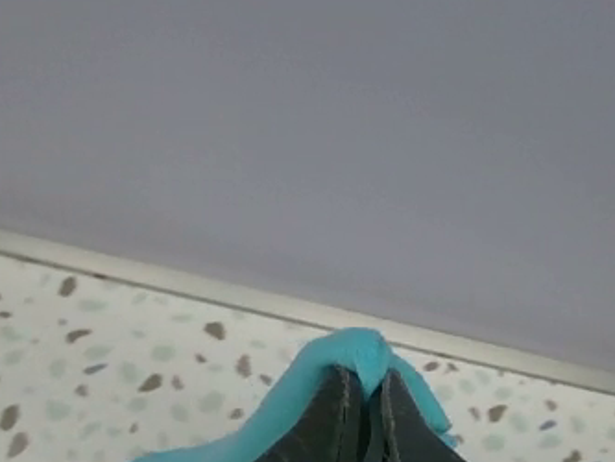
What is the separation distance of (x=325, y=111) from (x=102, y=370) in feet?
0.904

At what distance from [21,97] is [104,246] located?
0.164m

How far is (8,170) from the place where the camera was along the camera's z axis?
60.6 centimetres

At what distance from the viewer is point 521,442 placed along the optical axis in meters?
0.588

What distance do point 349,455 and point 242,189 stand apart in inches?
18.80

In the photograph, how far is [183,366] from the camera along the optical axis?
1.950 ft

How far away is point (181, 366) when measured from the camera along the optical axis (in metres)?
0.594

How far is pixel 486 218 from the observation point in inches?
20.98

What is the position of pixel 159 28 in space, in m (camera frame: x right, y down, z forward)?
(-0.089, -0.122, 0.462)

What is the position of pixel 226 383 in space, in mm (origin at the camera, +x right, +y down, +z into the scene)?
(-66, 124, 590)

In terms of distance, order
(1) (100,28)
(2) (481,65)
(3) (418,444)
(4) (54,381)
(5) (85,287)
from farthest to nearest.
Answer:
(5) (85,287), (4) (54,381), (1) (100,28), (2) (481,65), (3) (418,444)

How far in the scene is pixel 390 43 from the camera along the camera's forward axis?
433 mm

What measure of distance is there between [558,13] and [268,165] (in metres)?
0.229

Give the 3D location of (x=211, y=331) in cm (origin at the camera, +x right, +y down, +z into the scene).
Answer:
(-8.0, 8.5, 61.6)

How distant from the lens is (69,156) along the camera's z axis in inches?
22.66

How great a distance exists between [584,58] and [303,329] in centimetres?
32.7

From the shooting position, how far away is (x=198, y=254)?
64.3 centimetres

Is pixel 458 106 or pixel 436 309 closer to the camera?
pixel 458 106

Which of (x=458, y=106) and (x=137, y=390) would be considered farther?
(x=137, y=390)

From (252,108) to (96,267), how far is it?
234 millimetres

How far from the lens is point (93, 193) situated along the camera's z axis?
60.6cm

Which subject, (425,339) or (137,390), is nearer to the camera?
(137,390)

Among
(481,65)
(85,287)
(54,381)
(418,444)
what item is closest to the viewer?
(418,444)
